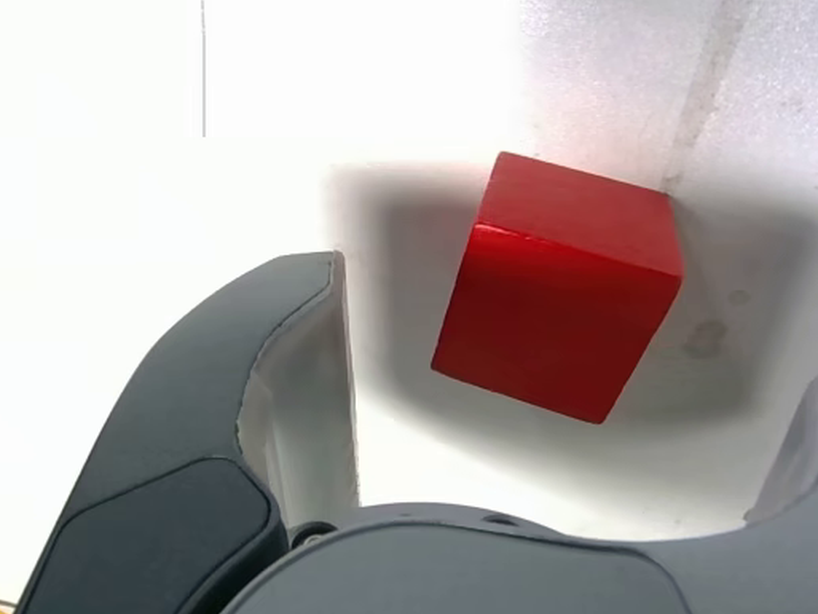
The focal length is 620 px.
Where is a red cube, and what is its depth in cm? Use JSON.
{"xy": [558, 289], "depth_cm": 12.2}
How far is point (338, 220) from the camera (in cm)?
17.8
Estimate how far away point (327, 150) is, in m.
0.167
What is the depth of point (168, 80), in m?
0.171
